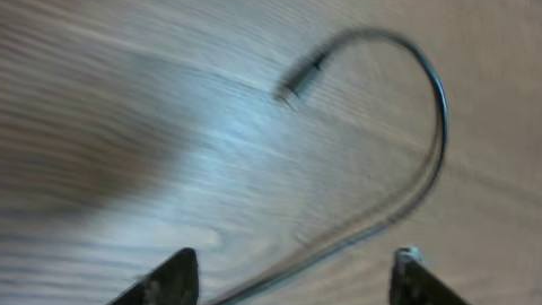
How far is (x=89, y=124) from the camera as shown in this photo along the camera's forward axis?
0.604ft

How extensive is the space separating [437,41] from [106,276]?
0.864 ft

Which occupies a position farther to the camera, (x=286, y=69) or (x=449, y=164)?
(x=449, y=164)

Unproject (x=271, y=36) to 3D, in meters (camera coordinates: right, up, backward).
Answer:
(0.001, 0.067, -0.212)

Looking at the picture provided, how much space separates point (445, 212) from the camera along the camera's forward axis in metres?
0.295

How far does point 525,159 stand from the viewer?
328mm

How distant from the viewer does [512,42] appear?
0.963 feet

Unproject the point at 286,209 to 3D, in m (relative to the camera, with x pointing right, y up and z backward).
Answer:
(0.010, -0.036, -0.236)

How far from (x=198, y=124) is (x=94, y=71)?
0.056 meters

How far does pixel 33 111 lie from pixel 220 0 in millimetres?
106

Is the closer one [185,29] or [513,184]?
[185,29]

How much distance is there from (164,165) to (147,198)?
0.76 inches

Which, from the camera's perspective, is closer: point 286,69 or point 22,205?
point 22,205

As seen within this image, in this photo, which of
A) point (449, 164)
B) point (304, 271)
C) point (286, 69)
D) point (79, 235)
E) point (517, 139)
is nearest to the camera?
point (79, 235)

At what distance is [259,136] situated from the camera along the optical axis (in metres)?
0.220

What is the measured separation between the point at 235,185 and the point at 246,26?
92 mm

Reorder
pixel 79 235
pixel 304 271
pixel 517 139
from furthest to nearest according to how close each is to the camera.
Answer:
pixel 517 139 > pixel 304 271 > pixel 79 235

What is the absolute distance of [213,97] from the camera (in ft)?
0.673

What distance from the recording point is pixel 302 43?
0.220 meters

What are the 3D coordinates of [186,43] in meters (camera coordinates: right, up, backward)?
(-0.044, 0.057, -0.195)

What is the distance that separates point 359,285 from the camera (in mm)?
271

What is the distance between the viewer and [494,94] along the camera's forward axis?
0.968ft

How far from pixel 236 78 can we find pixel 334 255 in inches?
5.51
